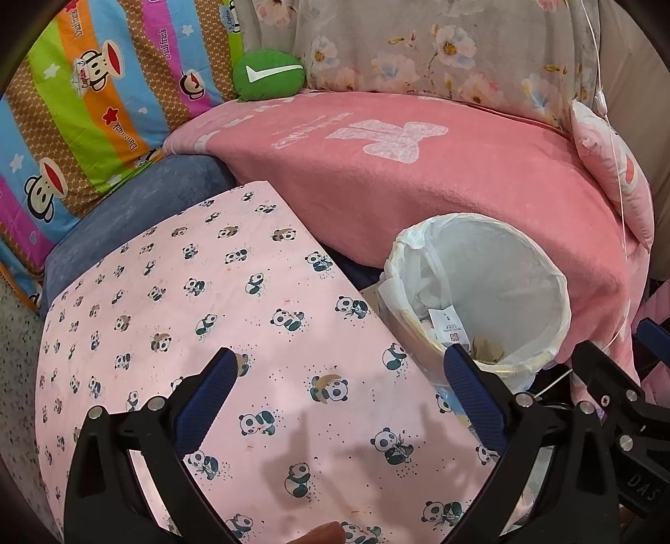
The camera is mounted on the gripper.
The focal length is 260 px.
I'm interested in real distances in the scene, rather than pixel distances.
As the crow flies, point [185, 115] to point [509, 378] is 1.30 m.
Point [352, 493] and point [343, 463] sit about 0.03 m from each other.
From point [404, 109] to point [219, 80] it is 0.88 m.
